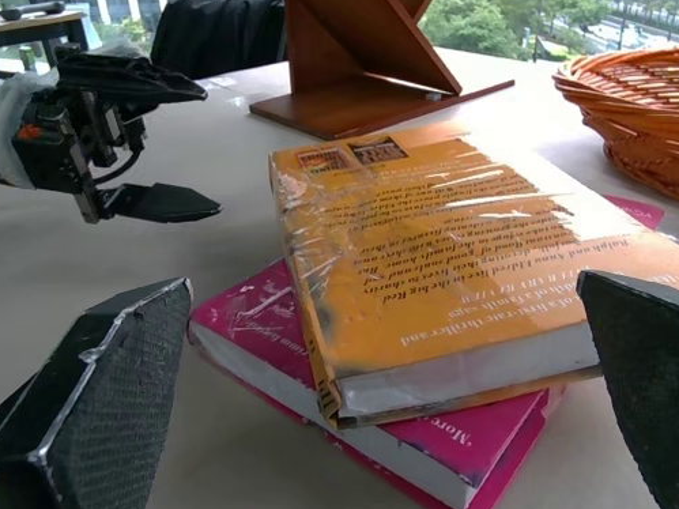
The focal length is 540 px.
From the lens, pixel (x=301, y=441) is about 208 mm away.
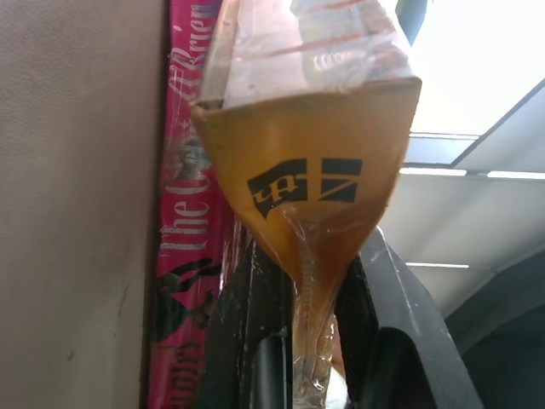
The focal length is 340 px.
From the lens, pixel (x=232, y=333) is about 62 mm away.
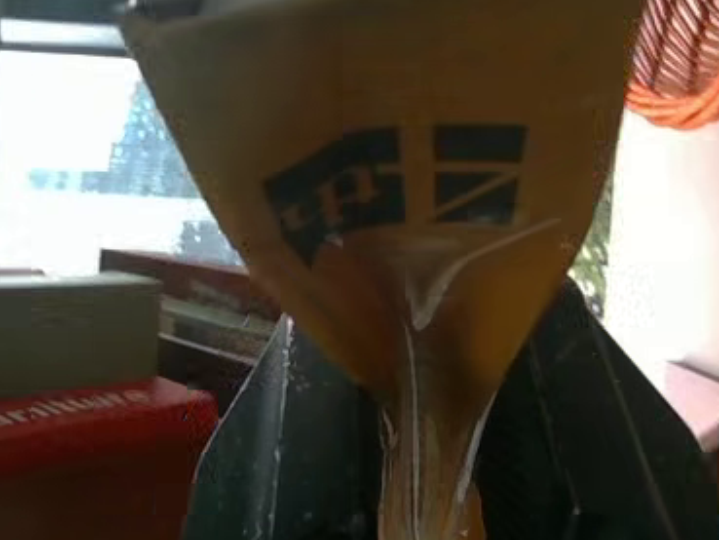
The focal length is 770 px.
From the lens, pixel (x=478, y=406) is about 66 mm away.
